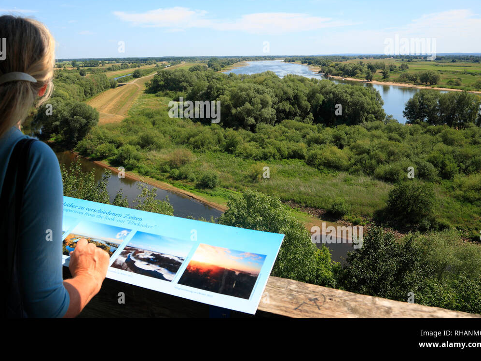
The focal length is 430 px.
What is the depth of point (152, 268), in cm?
102.7
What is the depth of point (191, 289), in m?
0.958
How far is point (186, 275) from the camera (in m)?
0.993
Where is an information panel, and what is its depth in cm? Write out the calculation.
Location: (175, 252)
Endpoints: (64, 224), (267, 277)
Apparent size = √((267 - 64)² + (277 - 224)²) = 210 px
True size ≈ 51.5 cm
Distance from the camera = focal length · true size / apparent size = 430 · 51.5 / 210 = 105.5 cm
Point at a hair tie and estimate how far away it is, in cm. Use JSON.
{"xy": [13, 78], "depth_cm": 71.0}
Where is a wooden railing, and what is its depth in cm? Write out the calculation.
Location: (267, 308)
Endpoints: (64, 273), (478, 317)
Apparent size = √((478 - 64)² + (317 - 273)²) = 416 px
True size ≈ 94.1 cm
Distance from the camera = focal length · true size / apparent size = 430 · 94.1 / 416 = 97.3 cm
